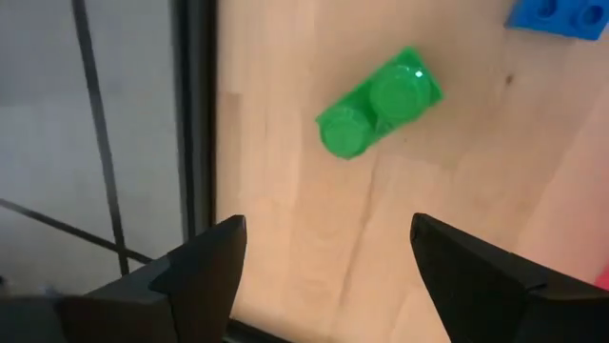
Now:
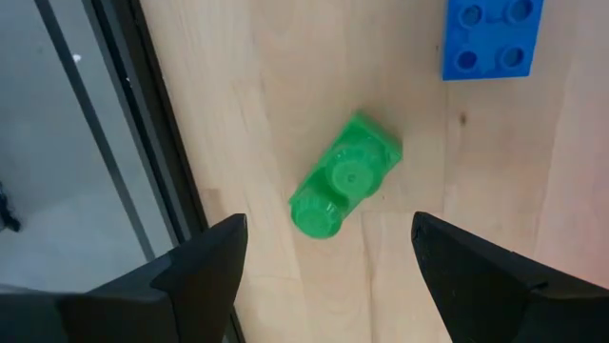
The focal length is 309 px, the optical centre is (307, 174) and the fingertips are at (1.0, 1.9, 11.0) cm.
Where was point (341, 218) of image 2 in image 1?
[372, 138]
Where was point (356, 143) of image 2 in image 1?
[411, 67]
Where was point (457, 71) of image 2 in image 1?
[532, 17]
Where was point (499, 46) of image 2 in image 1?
[582, 1]
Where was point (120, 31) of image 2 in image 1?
out of view
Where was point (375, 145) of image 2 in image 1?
[426, 75]
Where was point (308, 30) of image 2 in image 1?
out of view
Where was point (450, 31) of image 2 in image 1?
out of view
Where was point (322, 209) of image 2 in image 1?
[357, 122]
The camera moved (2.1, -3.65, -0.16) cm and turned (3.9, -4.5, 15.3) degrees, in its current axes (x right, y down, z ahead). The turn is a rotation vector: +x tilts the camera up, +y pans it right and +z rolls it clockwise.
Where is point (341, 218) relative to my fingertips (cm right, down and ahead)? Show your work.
Match in image 1: (372, 138)
Lens distortion: small
With the camera's turn undone = (372, 138) rotated by (-3.9, 4.5, -15.3) degrees = (388, 139)
Disparity in y = 139 - 218 = -79 px
Pixels from centre = 139 - 174 = -35 px
Depth = (focal length * move down - pixels from centre * move ahead) / disparity = (309 * (-3.65) - (-35) * (-0.16)) / (-79) = (-1127.85 - 5.6) / (-79) = -1133.45 / (-79) = 14.3 cm
Right of the camera = (x - centre x) * depth / focal length = (341 - 307) * 14.3 / 309 = 1.6 cm
Down from the camera = (y - centre y) * depth / focal length = (218 - 174) * 14.3 / 309 = 2.0 cm
Offset = (right, down, depth) - fingertips = (1.6, 2.0, 14.3) - (1.0, 1.9, 11.0) = (0.6, 0.1, 3.3) cm
Between the fingers? no
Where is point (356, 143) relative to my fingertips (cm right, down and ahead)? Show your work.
Match in image 1: (411, 67)
Lens distortion: small
With the camera's turn undone = (411, 67) rotated by (-3.9, 4.5, -15.3) degrees = (406, 61)
Disparity in y = 61 - 143 = -82 px
Pixels from centre = 61 - 174 = -113 px
Depth = (focal length * move down - pixels from centre * move ahead) / disparity = (309 * (-3.65) - (-113) * (-0.16)) / (-82) = (-1127.85 - 18.08) / (-82) = -1145.93 / (-82) = 14.0 cm
Right of the camera = (x - centre x) * depth / focal length = (356 - 307) * 14.0 / 309 = 2.2 cm
Down from the camera = (y - centre y) * depth / focal length = (143 - 174) * 14.0 / 309 = -1.4 cm
Offset = (right, down, depth) - fingertips = (2.2, -1.4, 14.0) - (1.0, 1.9, 11.0) = (1.2, -3.3, 3.0) cm
Between the fingers? no
